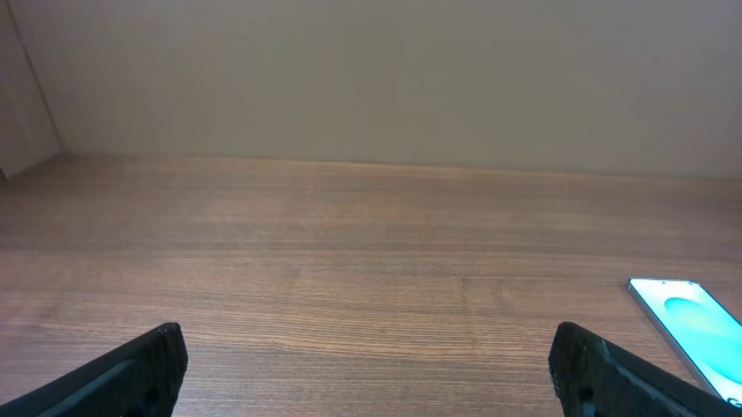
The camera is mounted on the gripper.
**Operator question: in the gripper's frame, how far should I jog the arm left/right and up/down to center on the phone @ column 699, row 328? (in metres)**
Right 0.281 m / down 0.159 m

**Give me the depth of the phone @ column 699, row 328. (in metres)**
0.318 m

